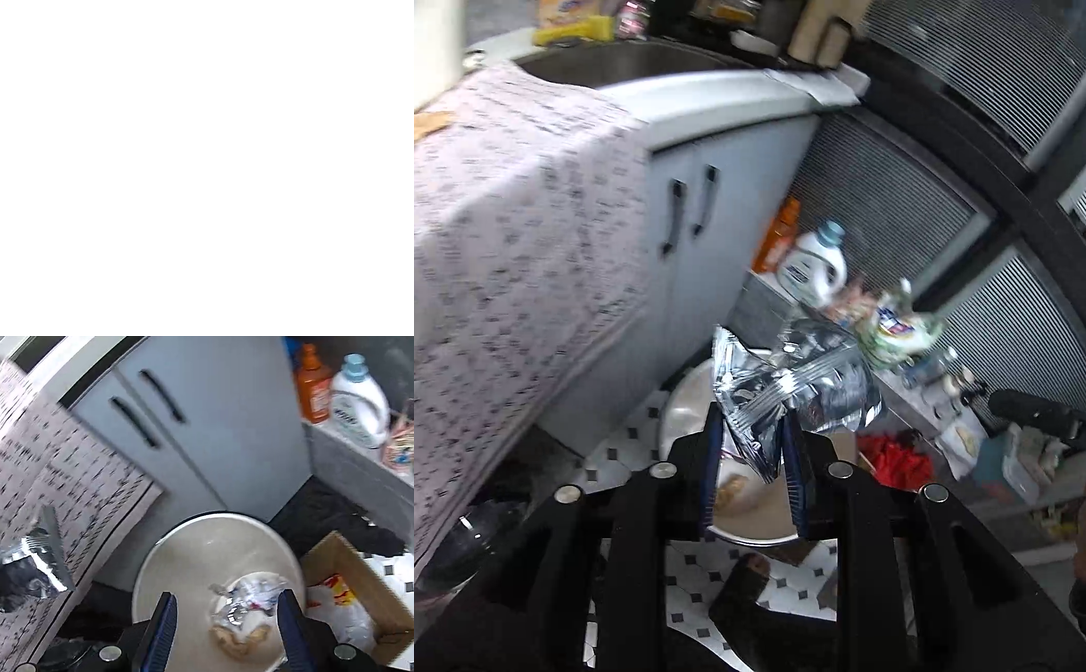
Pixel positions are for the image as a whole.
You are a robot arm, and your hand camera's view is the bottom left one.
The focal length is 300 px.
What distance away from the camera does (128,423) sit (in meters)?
0.45

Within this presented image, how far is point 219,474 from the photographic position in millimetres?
679

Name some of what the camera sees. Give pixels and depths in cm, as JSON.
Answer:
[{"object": "trash bin", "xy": [152, 576], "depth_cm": 42.6}]

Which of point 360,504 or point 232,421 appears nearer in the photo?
point 232,421

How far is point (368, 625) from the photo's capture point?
716mm

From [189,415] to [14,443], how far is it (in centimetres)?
30.8

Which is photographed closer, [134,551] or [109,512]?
[109,512]

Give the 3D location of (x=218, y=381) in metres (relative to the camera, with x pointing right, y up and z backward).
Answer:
(0.018, 0.228, -0.512)

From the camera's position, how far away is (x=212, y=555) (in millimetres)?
485

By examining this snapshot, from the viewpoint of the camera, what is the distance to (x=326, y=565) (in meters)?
0.70

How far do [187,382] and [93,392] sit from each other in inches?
6.54

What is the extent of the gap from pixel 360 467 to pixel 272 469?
10.13 inches

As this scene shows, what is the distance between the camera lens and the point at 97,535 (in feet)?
1.65

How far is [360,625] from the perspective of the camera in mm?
724

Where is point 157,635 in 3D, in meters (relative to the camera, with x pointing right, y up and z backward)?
(-0.016, -0.041, -0.085)

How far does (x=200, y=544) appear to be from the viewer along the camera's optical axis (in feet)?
1.48

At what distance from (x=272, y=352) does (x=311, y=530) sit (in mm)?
623
